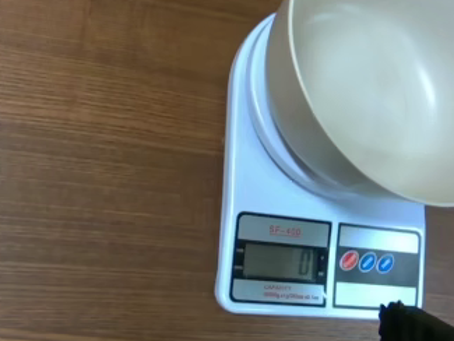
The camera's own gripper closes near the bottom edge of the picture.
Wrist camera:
<question>Is the gripper to the left of the small white scale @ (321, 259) in the image?</question>
<answer>Yes</answer>
<question>Robot self-check: advance 130mm in gripper direction; still short of the small white scale?</question>
<answer>Yes</answer>
